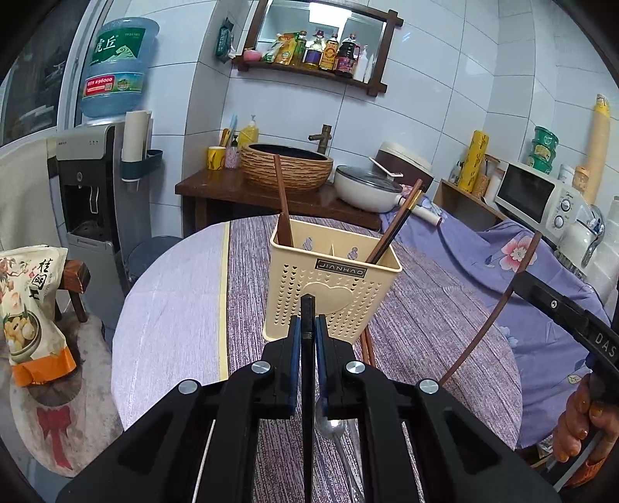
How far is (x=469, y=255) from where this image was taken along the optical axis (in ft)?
2.469

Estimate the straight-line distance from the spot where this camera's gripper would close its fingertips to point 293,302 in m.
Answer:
0.143

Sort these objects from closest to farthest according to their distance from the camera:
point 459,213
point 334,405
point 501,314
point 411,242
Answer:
point 334,405 < point 501,314 < point 411,242 < point 459,213

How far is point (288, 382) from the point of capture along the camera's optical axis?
0.074 meters

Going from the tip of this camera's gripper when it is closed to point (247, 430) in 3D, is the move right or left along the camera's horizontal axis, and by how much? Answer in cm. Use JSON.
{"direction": "left", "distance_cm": 1.7}

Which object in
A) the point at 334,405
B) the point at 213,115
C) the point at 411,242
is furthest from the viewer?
the point at 213,115

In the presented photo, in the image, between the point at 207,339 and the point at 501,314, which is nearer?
the point at 207,339

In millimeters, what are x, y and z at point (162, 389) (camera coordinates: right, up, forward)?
(-170, -150, 207)

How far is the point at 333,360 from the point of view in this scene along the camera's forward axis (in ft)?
0.275

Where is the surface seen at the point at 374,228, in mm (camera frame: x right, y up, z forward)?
(246, 122, 866)

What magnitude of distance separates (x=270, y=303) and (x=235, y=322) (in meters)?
0.087

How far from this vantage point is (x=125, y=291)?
0.750m

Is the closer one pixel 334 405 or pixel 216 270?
pixel 334 405

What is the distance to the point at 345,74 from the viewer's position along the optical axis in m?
0.830

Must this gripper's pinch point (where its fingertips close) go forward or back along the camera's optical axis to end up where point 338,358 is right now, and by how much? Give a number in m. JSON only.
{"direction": "back", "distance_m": 0.045}

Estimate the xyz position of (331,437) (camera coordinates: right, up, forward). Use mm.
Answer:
(25, -197, 211)

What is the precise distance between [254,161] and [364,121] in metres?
0.657

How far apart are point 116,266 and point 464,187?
167.2 cm

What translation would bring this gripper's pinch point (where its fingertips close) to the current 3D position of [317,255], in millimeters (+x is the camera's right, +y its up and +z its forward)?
(9, 40, 102)

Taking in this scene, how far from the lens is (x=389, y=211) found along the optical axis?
2.946 ft

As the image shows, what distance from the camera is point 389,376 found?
0.295 m

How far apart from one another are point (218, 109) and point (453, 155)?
132.6 cm

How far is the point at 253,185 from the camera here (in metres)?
0.879

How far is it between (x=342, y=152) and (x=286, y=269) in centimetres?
108.6

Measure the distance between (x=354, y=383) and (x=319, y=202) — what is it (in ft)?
2.684

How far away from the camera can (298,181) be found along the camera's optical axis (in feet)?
2.711
